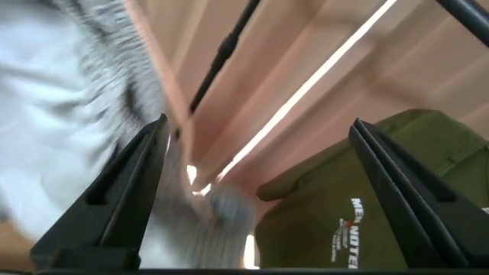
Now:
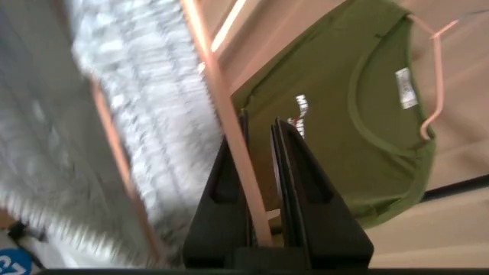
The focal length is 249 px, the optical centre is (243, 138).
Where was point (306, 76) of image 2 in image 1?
[364, 178]
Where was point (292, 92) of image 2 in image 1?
[345, 191]
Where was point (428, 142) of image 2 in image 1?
out of view
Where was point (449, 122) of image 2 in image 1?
out of view
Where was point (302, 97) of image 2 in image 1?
[357, 200]
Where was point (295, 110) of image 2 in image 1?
[349, 212]
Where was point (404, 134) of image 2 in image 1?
out of view
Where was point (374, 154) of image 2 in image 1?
out of view
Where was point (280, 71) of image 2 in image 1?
[334, 164]
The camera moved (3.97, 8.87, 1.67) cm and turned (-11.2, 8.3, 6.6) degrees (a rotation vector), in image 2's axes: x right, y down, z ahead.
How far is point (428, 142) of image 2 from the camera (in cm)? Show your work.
Same point in image 1: out of view, so can't triangulate
Depth: about 31.6 cm
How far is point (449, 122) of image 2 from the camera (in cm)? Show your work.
Same point in image 1: out of view, so can't triangulate
Depth: about 58.3 cm
